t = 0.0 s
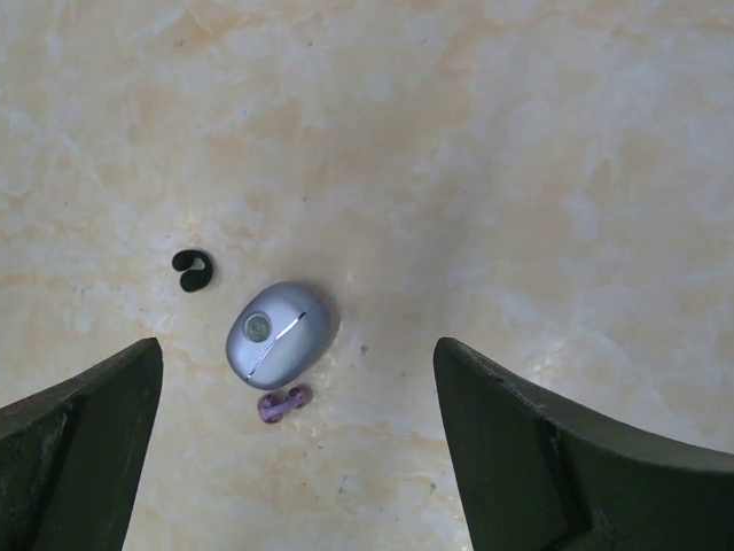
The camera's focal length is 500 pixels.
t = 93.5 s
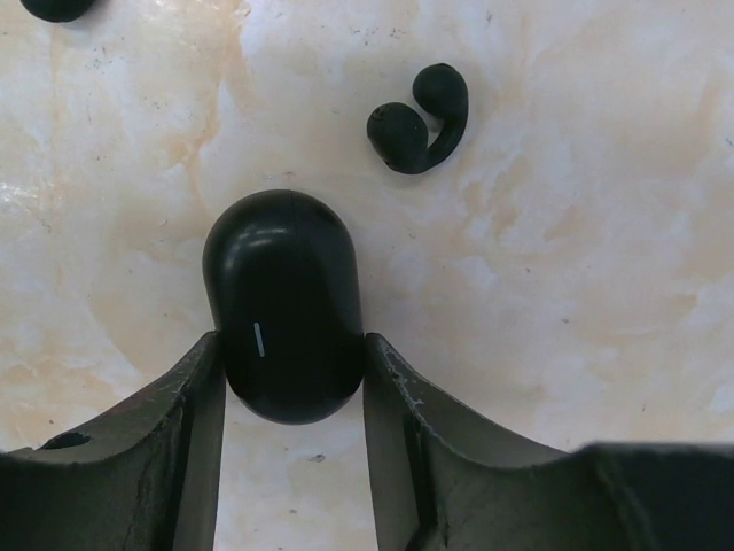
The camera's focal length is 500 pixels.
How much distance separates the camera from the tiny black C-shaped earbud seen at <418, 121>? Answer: 12.1 centimeters.
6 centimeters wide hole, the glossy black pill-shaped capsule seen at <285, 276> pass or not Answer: Yep.
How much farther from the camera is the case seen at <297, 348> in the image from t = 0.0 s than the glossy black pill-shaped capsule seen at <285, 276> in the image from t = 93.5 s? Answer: 14.7 centimeters.
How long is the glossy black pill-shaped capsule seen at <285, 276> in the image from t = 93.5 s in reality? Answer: 6.4 centimeters.
